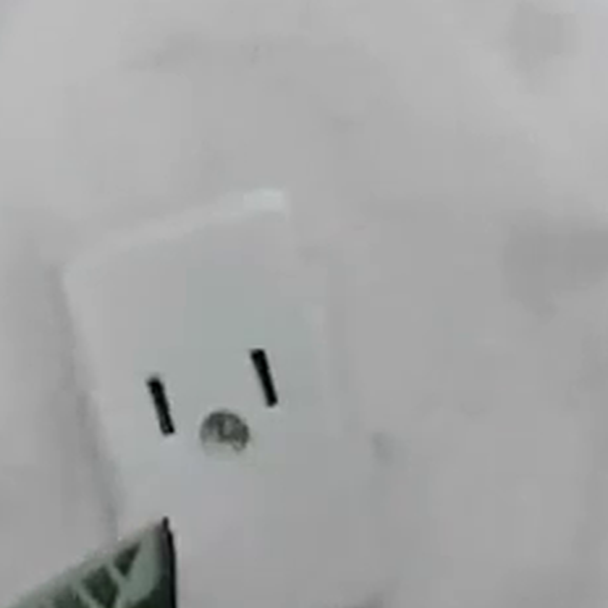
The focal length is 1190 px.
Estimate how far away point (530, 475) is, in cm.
14.2
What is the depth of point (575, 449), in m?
0.141
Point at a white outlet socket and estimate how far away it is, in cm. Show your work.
Pixel: (229, 438)
Endpoints: (109, 465), (340, 394)
Size in pixels = sqrt((340 - 109)^2 + (465 - 394)^2) = 242 px
Real size ≈ 2.9 cm
Depth = focal length * real size / size in pixels = 1190 * 2.9 / 242 = 14.3 cm
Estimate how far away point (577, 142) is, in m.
0.133
